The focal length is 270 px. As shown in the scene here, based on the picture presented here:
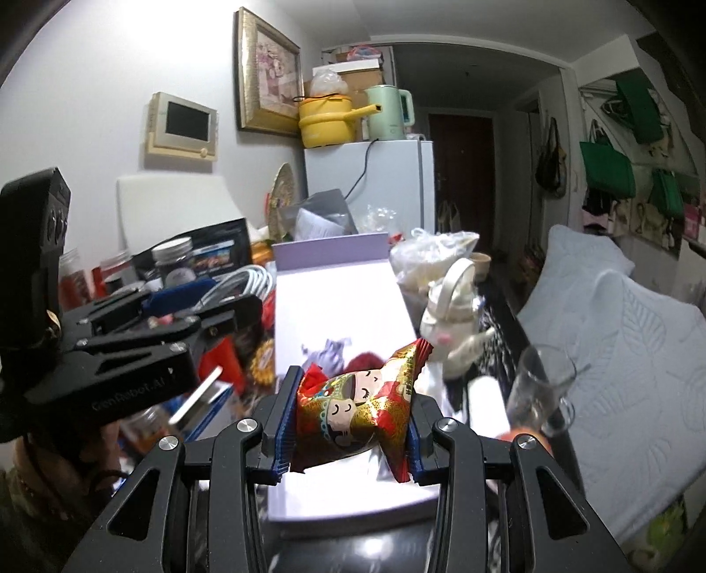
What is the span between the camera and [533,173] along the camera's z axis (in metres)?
2.197

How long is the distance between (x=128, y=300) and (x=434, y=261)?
1.512ft

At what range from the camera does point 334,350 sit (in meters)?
0.374

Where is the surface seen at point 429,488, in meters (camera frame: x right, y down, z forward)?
(0.097, 0.222, 0.255)

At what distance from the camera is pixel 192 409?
295 millimetres

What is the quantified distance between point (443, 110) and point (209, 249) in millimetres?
3797

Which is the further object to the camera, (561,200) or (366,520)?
(561,200)

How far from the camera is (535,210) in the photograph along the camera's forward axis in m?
2.287

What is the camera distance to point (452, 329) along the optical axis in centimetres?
37.6

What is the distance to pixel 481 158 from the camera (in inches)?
118.03

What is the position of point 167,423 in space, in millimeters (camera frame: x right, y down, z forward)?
(-214, 146, 245)

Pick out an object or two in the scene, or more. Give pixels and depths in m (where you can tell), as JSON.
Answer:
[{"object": "clear glass", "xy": [543, 387]}, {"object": "open lilac box", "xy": [335, 299], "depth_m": 0.472}, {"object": "white teapot", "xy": [455, 317], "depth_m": 0.372}]

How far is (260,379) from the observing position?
42.6 centimetres

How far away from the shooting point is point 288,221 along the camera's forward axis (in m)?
0.690

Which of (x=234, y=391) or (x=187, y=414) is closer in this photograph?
(x=187, y=414)

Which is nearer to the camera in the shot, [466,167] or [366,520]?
[366,520]

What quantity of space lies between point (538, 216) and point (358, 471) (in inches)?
117.80

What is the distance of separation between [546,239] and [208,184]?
2.472 meters
